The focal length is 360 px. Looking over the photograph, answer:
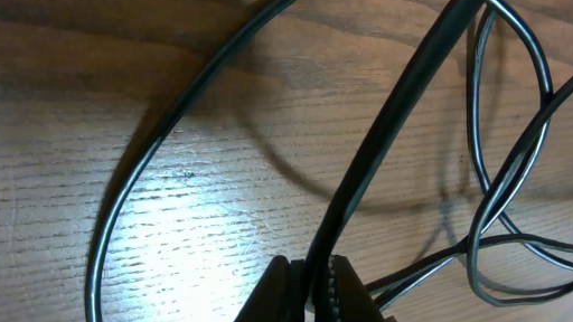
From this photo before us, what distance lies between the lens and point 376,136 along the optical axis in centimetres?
7.6

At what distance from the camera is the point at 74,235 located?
11.8cm

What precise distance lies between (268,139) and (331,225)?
0.054 m

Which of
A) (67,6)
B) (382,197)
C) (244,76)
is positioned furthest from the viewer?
(382,197)

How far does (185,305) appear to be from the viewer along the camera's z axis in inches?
5.63

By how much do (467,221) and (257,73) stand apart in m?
0.143

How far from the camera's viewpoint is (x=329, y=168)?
0.144 metres

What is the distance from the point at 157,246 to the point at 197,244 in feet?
0.045

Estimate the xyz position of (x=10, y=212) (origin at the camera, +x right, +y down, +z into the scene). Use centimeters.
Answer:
(-7.8, 1.5, 10.9)

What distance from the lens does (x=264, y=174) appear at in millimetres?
134

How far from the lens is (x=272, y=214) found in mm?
142

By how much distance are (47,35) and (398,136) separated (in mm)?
124

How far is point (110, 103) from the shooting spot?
10.6 cm

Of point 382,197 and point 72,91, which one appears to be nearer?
point 72,91

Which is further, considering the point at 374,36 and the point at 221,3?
the point at 374,36

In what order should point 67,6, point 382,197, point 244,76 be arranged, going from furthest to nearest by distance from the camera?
1. point 382,197
2. point 244,76
3. point 67,6

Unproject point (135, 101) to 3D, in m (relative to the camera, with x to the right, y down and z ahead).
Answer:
(-0.044, -0.018, 0.109)

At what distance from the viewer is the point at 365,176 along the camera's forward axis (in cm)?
7.9

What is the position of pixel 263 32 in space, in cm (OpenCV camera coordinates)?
(-0.7, -4.1, 11.4)

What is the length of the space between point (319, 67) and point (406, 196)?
0.254 ft

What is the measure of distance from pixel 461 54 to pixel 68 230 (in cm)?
15.8

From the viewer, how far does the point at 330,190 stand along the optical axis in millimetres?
148
